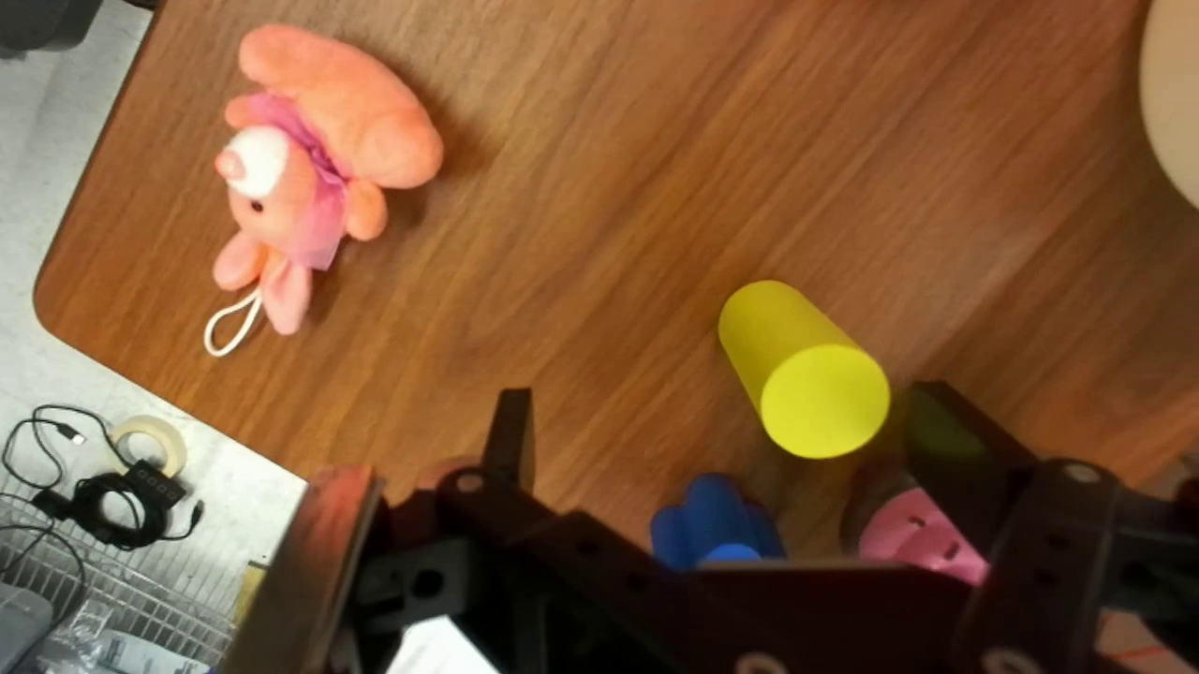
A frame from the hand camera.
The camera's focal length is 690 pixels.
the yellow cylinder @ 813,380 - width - 0.03 m.
